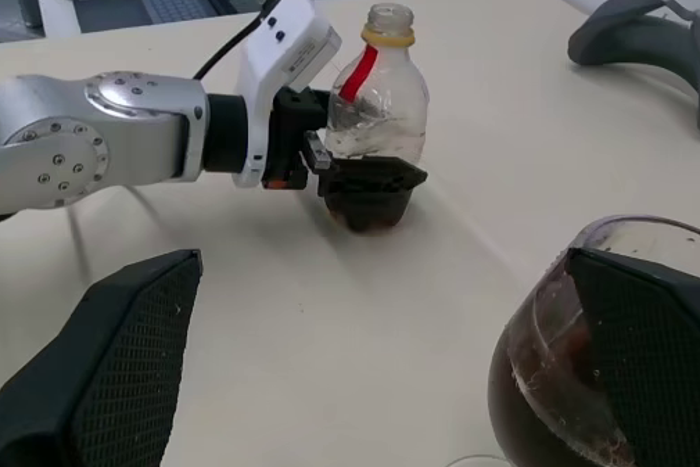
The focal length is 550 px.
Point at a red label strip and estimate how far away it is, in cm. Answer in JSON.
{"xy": [356, 79], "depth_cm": 33.0}
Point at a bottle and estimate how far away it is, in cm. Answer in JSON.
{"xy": [379, 104], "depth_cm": 33.4}
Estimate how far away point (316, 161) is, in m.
0.33
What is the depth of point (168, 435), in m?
0.08
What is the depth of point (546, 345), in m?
0.15
